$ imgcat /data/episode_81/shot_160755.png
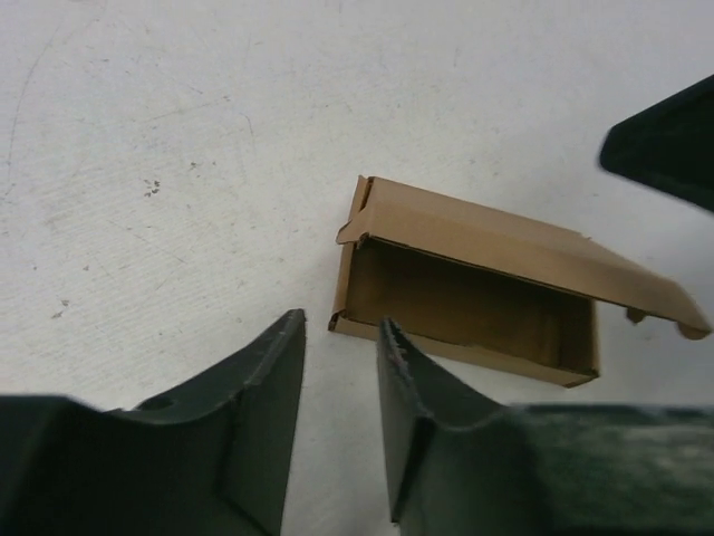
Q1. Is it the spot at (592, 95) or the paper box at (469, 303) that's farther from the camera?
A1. The spot at (592, 95)

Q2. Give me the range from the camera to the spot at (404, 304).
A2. ~23.4 centimeters

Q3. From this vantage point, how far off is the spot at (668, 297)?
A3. ~16.1 centimeters

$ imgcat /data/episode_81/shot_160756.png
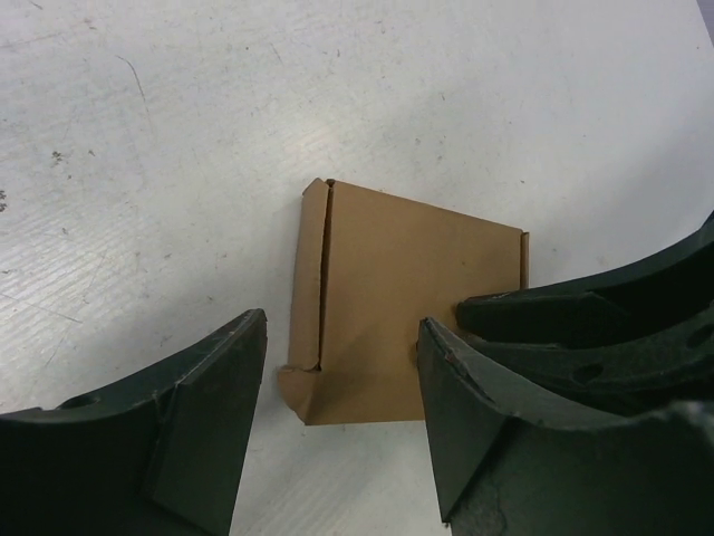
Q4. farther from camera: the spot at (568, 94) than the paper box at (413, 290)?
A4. Yes

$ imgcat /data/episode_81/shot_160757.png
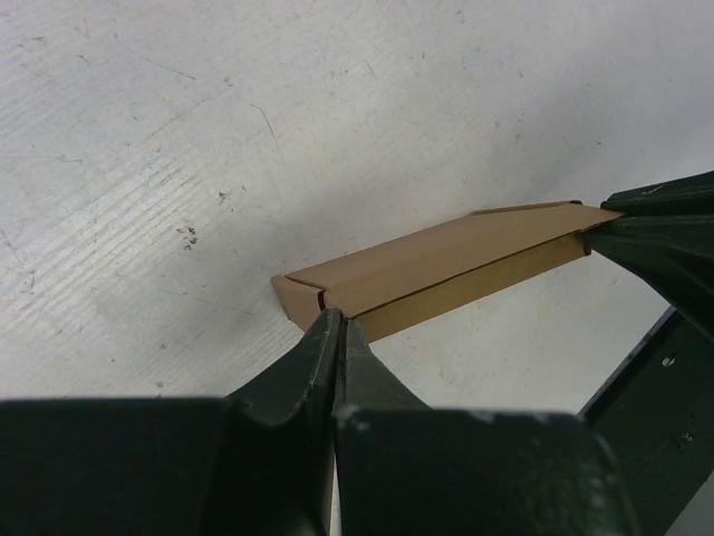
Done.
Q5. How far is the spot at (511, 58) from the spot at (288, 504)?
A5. ~29.6 centimeters

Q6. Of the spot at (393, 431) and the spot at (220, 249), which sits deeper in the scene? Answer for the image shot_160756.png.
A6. The spot at (393, 431)

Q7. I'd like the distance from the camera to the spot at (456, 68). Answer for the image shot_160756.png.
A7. ~27.5 centimeters

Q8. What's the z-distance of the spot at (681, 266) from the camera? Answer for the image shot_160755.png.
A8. ~28.0 centimeters

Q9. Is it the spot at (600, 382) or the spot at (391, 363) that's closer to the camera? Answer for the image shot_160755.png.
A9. The spot at (391, 363)

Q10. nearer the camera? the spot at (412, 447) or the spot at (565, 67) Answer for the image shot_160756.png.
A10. The spot at (412, 447)

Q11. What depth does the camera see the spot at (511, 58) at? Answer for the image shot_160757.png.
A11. ~27.7 centimeters

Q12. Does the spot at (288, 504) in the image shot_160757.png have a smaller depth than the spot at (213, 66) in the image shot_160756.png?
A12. Yes

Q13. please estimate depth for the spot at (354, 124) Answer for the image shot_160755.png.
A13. ~28.8 centimeters

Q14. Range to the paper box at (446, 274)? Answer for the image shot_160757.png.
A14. ~16.9 centimeters

